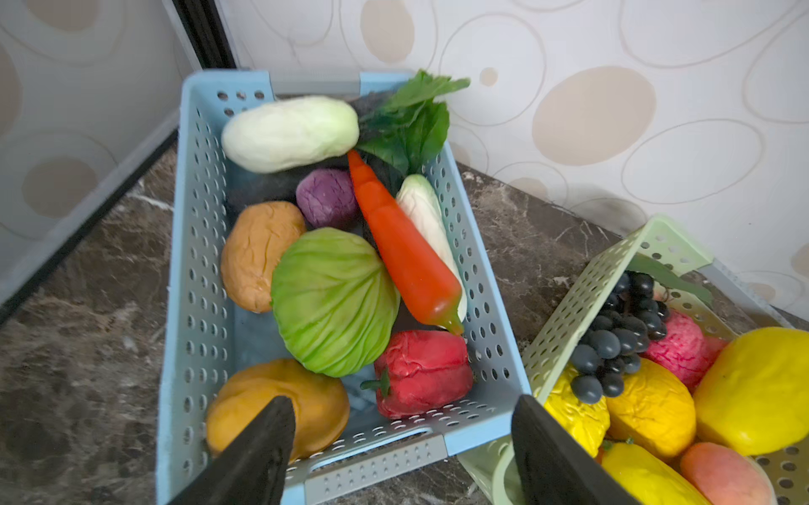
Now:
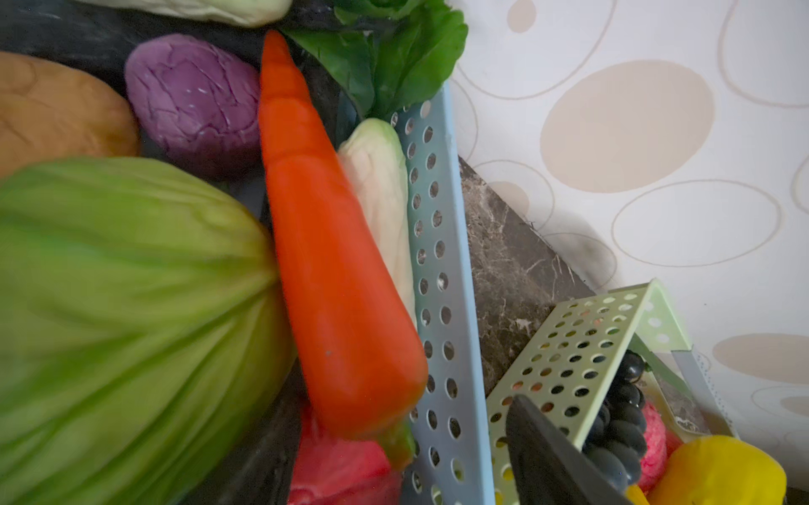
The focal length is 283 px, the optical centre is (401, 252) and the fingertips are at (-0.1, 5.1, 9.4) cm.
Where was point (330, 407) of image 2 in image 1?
[417, 307]
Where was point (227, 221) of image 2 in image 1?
[360, 242]
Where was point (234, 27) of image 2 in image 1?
[335, 157]
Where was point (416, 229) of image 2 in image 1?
[450, 228]
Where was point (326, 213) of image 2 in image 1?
[397, 229]
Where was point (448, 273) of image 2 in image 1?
[471, 246]
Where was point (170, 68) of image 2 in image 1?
[315, 187]
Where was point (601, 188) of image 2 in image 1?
[597, 159]
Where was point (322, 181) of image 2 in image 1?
[392, 216]
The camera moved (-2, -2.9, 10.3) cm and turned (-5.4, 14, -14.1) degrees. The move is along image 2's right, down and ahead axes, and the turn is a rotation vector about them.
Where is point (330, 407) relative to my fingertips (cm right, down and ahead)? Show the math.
Match in image 1: (417, 307)
Lens distortion: small
With the camera's turn undone = (417, 307) rotated by (5.4, -14, 14.1) degrees = (337, 274)
Shift in y = 274 - 407 = -133 px
Pixels from centre = 274 - 252 = 22 px
Depth = (focal length · move down - pixels from centre · move ahead) / shift = (283 · (-2.9) - 22 · 10.3) / (-133) = (-820.7 - 226.6) / (-133) = -1047.3 / (-133) = 7.9 cm
Right of the camera ≈ -2.0 cm
Down from the camera ≈ 4.1 cm
Offset = (right, down, depth) - fingertips = (-2.0, 4.1, 7.9) - (-0.1, 5.1, 9.4) = (-1.9, -1.0, -1.5) cm
Between the fingers? maybe
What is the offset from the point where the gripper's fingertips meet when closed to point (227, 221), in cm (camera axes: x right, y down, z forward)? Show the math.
Match in image 1: (360, 242)
Lens distortion: small
With the camera's turn undone = (360, 242) rotated by (5.4, -14, 14.1) degrees = (293, 194)
Shift in x = 293 - 227 = 66 px
Pixels from centre = 293 - 401 = -108 px
Depth = (focal length · move right - pixels from centre · move ahead) / shift = (283 · (-2) - (-108) · 10.3) / 66 = (-566 - (-1112.4)) / 66 = 546.4 / 66 = 8.3 cm
Right of the camera = (x - centre x) · depth / focal length = (227 - 401) · 8.3 / 283 = -5.1 cm
Down from the camera = (y - centre y) · depth / focal length = (221 - 252) · 8.3 / 283 = -0.9 cm
Offset = (right, down, depth) - fingertips = (-5.1, -0.9, 8.3) - (-0.1, 5.1, 9.4) = (-5.0, -6.0, -1.1) cm
Between the fingers? no
